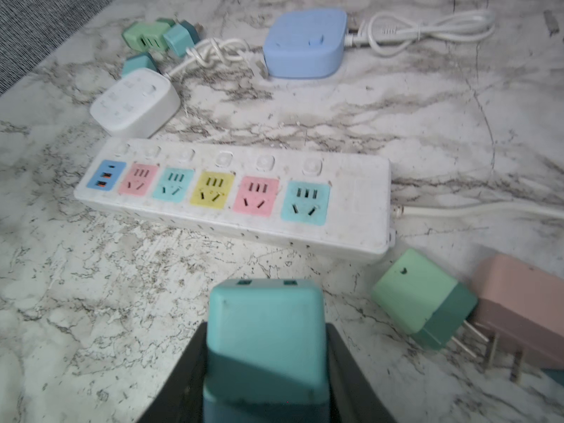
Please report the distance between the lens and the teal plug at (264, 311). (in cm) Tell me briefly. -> Maybe 8 cm.
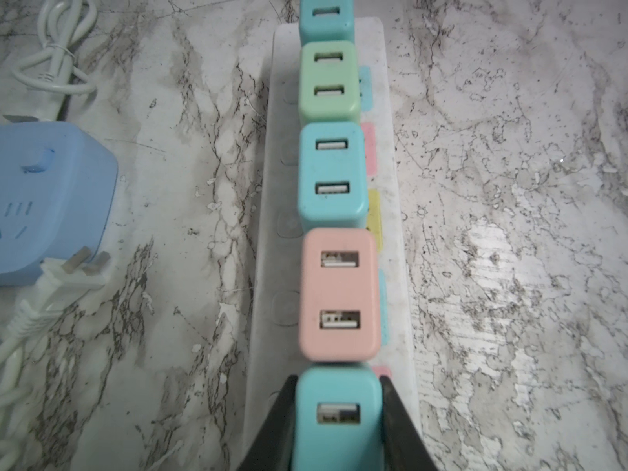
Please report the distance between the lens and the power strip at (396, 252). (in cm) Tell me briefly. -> Maybe 12 cm.
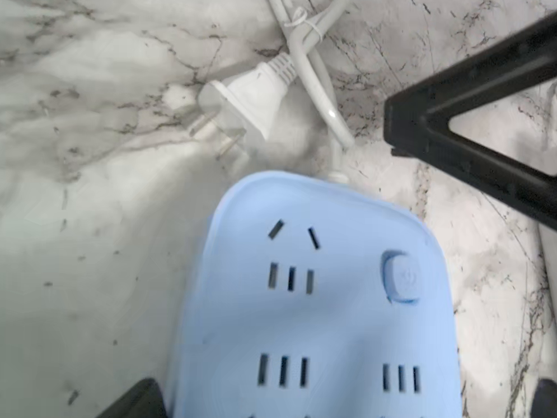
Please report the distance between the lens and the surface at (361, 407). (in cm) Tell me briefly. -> Maybe 10 cm.
